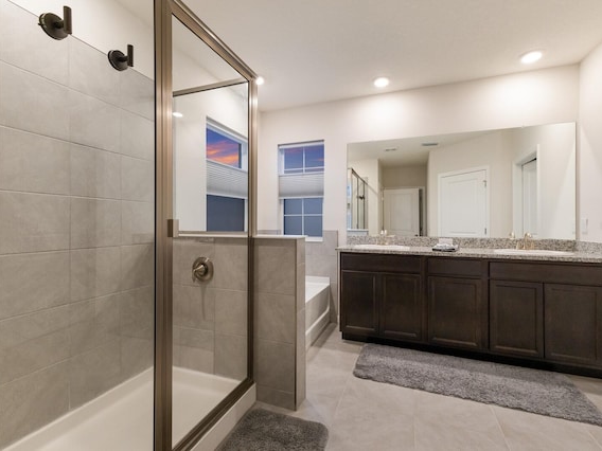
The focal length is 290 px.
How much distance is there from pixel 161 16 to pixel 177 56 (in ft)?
0.52

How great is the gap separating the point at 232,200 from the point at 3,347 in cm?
137

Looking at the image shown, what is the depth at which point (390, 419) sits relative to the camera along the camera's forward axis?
1752mm

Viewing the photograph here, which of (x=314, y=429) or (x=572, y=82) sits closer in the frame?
(x=314, y=429)

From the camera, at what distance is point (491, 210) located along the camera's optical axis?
9.55ft

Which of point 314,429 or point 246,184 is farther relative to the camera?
point 246,184

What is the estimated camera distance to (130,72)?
1.80 metres

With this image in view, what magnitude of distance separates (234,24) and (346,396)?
2.78 meters

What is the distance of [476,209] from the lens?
116 inches

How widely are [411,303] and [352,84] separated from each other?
2.26m

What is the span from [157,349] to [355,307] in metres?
1.99

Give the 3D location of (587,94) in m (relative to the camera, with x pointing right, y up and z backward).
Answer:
(2.45, 1.12, -2.48)

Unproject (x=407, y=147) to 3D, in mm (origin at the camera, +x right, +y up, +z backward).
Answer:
(1167, 854, -3190)

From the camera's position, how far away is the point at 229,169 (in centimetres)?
216

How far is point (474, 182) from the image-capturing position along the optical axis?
2.97 meters

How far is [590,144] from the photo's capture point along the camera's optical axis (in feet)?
8.04

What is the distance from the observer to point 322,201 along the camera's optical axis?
11.6 ft

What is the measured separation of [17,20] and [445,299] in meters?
3.30

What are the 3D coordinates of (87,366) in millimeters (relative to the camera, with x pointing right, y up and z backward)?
(-1234, -818, -1680)

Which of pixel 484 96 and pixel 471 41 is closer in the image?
pixel 471 41

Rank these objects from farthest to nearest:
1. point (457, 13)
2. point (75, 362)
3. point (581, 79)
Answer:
point (581, 79), point (457, 13), point (75, 362)

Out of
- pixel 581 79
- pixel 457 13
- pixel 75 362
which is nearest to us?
pixel 75 362

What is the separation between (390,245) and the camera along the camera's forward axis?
10.6 feet
